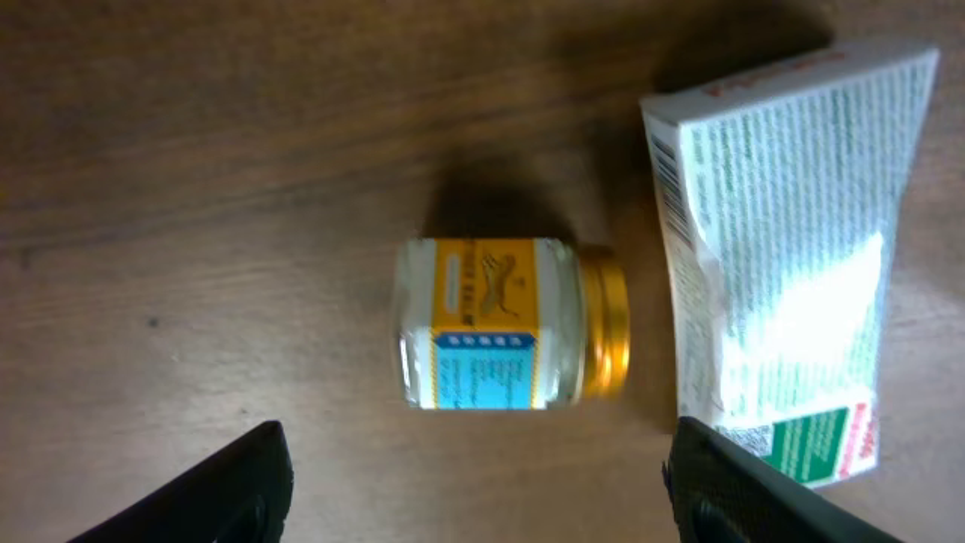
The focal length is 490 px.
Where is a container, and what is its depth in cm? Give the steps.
Location: (510, 309)
Endpoints: (394, 324), (628, 324)
Apparent size = 628 - 394 = 234 px
Real size: about 5.2 cm
Distance from the camera = focal length * real size / apparent size = 490 * 5.2 / 234 = 10.9 cm
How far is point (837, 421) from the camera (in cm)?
12.8
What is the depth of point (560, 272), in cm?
11.0
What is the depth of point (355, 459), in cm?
17.1
